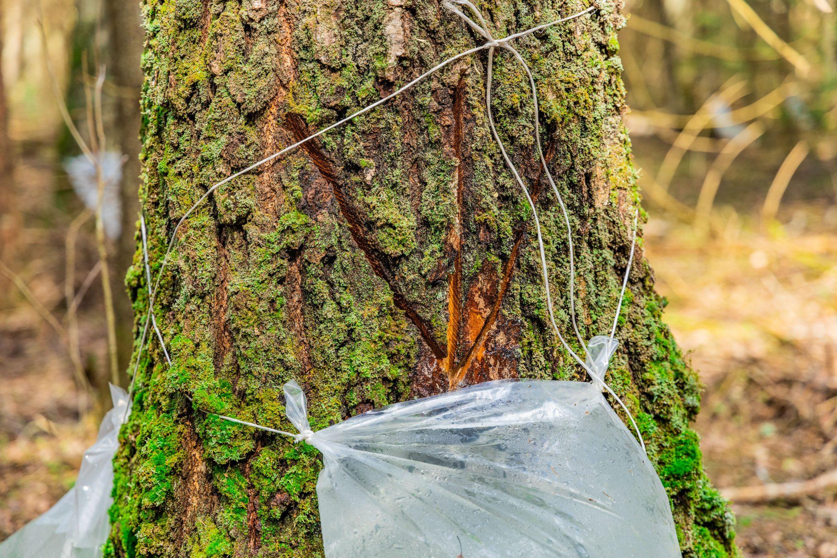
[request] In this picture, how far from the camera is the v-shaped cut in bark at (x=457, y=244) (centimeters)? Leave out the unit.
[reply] 56.8
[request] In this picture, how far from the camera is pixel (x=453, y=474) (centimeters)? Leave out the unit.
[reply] 52.3
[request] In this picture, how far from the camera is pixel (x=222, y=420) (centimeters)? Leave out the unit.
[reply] 55.7
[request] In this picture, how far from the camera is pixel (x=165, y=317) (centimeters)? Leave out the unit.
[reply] 60.3
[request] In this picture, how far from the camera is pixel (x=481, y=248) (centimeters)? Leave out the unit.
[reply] 57.4
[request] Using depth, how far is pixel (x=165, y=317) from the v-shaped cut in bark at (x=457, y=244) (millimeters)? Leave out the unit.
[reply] 257
